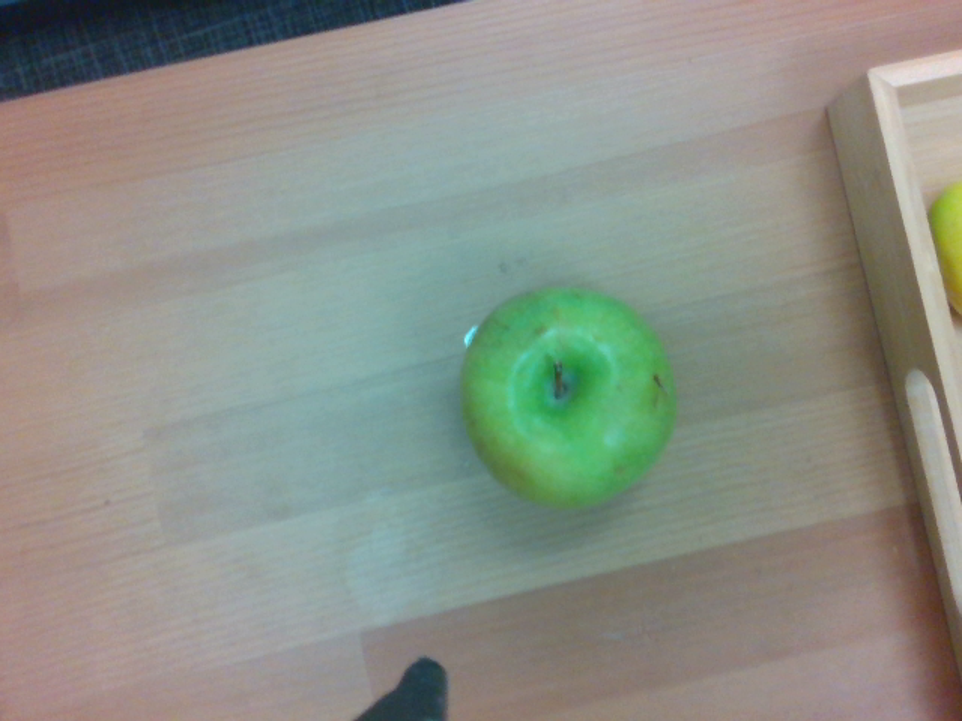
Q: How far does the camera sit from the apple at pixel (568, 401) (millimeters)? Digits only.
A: 270
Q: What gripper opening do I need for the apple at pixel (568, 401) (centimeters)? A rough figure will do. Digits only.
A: 6
